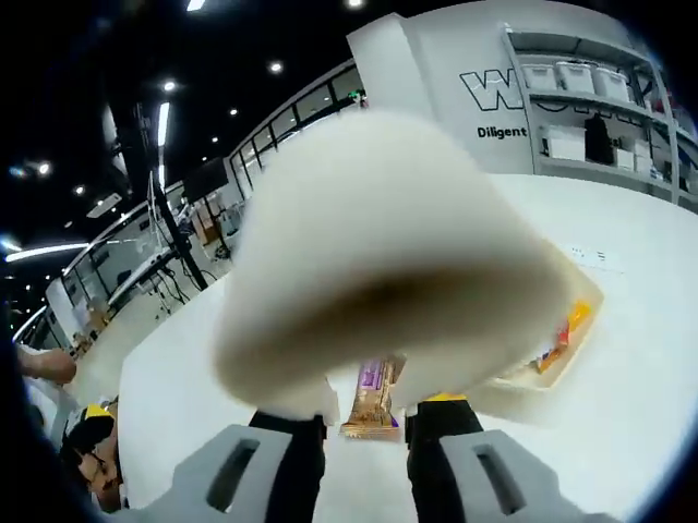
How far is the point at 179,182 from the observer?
410.7cm

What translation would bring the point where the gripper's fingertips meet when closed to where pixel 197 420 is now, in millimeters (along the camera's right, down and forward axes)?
(-185, 102, 33)

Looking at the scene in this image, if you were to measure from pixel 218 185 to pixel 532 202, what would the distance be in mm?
2619

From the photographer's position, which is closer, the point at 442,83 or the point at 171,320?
the point at 171,320

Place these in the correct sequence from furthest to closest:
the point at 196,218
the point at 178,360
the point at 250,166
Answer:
the point at 250,166
the point at 196,218
the point at 178,360

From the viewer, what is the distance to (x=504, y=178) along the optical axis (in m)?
0.633

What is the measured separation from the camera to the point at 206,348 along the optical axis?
273 millimetres

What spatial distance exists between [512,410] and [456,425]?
101 mm

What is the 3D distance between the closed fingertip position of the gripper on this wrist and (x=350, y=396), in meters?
0.063

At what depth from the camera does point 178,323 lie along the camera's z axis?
37.0 centimetres

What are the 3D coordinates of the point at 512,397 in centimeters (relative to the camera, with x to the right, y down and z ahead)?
(10.9, 9.0, 12.2)

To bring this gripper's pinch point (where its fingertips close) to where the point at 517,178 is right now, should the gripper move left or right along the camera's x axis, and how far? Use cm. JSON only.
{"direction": "right", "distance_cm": 52.9}

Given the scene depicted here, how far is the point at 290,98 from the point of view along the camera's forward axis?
3236 mm

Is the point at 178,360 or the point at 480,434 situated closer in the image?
the point at 480,434

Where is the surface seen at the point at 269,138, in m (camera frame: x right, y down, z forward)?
(-1.974, -2.906, 4.109)

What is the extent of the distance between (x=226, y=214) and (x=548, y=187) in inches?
198.85

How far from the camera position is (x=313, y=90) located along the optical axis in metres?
2.938

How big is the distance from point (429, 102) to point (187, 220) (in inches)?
171.36

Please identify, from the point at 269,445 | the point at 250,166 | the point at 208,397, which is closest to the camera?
the point at 269,445

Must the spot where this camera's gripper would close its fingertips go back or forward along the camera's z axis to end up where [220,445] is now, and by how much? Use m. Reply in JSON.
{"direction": "back", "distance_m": 0.086}

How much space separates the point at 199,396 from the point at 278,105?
496.1 centimetres

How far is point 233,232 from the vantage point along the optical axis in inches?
168.90

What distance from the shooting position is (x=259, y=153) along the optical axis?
14.866ft

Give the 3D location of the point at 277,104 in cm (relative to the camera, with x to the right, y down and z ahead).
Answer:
(-162.6, -329.5, 338.9)

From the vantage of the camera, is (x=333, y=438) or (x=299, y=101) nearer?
(x=333, y=438)

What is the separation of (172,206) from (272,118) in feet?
9.920

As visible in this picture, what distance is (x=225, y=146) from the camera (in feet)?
14.040
